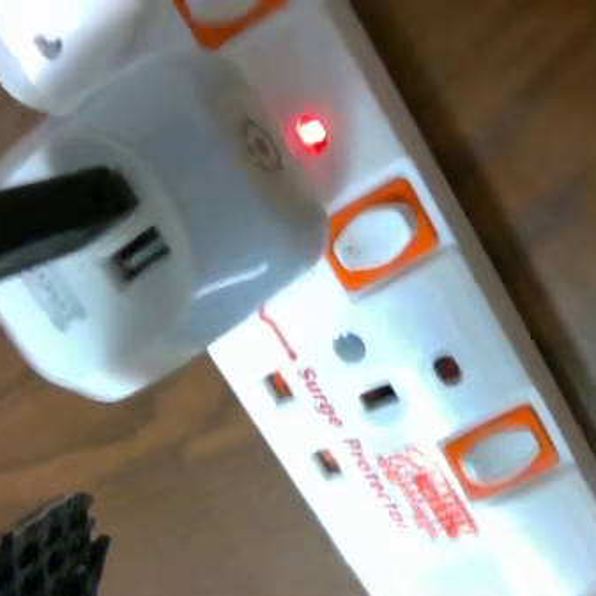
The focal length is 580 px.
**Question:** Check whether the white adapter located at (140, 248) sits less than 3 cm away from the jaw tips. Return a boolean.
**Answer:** false

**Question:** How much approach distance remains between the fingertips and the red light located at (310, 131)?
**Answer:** 4.4 cm

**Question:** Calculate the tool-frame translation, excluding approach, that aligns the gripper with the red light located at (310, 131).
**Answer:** left by 0.9 cm, then up by 5.7 cm

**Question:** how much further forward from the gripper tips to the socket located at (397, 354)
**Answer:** 3.9 cm

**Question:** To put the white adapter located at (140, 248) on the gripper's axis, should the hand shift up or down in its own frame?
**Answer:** up

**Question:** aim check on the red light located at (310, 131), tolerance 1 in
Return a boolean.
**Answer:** false

